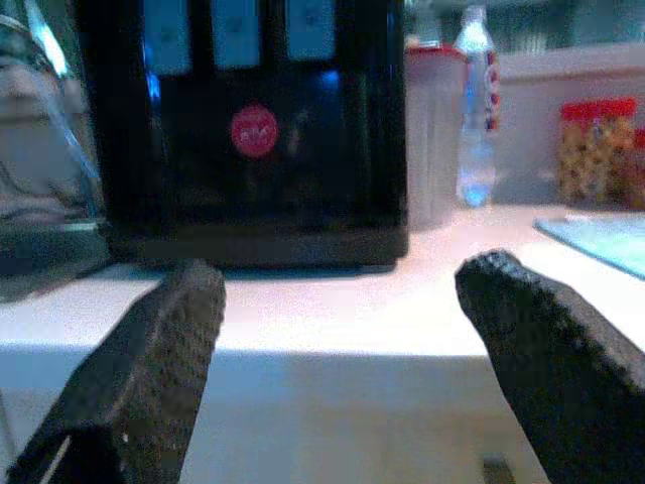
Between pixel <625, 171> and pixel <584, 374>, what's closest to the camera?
Pixel <584, 374>
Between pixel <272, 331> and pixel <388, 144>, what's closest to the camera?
Pixel <272, 331>
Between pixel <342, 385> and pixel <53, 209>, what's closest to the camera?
Pixel <342, 385>
